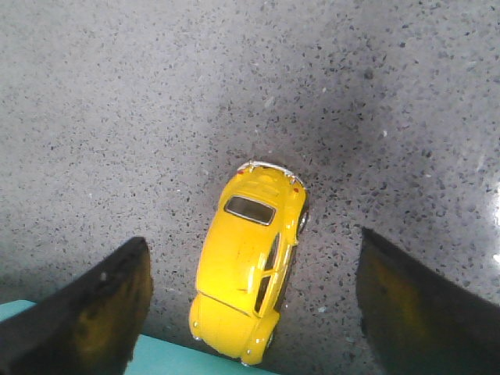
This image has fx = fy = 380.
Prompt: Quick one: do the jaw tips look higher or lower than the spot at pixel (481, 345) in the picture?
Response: The jaw tips are higher in the picture.

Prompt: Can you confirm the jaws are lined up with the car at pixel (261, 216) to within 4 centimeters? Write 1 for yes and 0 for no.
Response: 1

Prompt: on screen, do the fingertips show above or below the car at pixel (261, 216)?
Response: The fingertips appear below the car at pixel (261, 216) in the photo.

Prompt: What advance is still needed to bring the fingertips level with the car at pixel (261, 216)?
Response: Still 0.071 meters.

